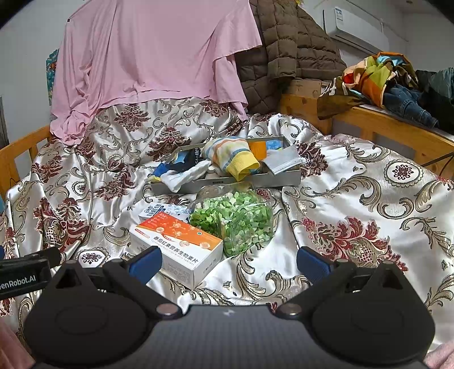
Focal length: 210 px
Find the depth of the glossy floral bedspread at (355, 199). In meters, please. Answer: Depth: 0.373 meters.
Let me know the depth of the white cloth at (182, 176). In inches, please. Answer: Roughly 17.1 inches from the viewpoint.
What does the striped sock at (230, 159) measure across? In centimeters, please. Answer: About 8.8 centimeters across.
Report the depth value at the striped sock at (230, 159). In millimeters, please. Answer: Approximately 427 millimeters.
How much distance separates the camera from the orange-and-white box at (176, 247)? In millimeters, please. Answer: 280 millimeters or so.
